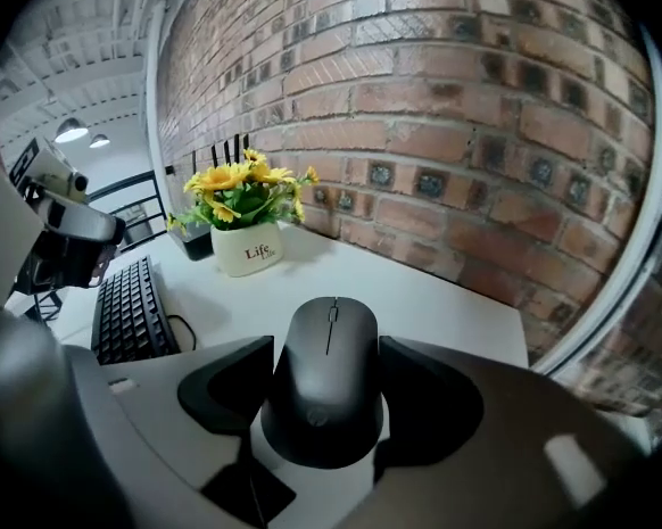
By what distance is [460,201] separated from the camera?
0.203 meters

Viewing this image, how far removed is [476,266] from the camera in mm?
228

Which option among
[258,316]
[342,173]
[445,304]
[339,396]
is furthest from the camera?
[342,173]

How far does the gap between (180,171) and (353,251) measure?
60.64 inches

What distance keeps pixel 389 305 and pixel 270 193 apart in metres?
0.237

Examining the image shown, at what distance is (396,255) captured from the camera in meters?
0.306

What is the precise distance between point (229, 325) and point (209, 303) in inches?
2.25

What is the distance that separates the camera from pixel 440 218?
0.232 m

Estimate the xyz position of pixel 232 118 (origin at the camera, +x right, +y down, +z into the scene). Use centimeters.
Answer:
(-30.7, -45.3, 38.3)

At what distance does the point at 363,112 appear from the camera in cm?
21.3

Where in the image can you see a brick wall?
(471, 104)

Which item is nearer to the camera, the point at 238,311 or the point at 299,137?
the point at 238,311

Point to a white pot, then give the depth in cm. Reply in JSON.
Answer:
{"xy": [247, 248], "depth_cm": 24.4}

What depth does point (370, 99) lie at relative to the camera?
196 mm

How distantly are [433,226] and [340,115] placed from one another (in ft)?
0.803

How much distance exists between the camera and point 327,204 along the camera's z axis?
34.4 centimetres

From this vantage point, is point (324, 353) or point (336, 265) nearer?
point (324, 353)

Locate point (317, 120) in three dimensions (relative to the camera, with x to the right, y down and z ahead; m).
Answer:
(-0.023, -0.271, 0.260)

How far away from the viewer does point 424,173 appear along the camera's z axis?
0.702 ft
